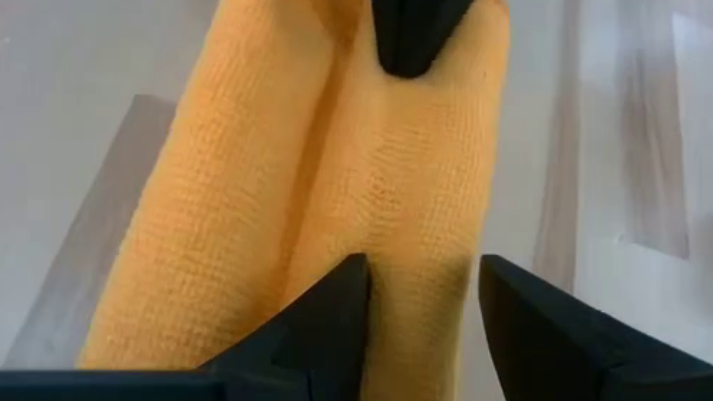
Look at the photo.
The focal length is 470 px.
- Find the distance between the point at column 182, row 129 and the camera. A rough figure will do.
- About 11 cm.
- Please tell me the depth of the point at column 184, row 328 as seen from the camera. A rough figure will do.
- About 10 cm.
- Along the viewing direction, how far away is the point at column 573, row 251? A rough figure will do.
- About 13 cm.
- Determine whether the point at column 431, row 43 is located at a distance greater than 7 cm from the camera. Answer yes or no.
- Yes.
